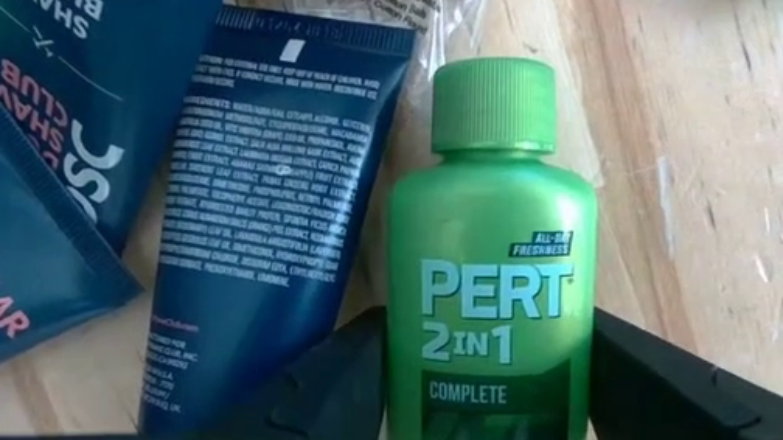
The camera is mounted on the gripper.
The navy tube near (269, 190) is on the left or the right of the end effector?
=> Left.
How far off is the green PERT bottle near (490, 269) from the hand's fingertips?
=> 3.2 centimeters.
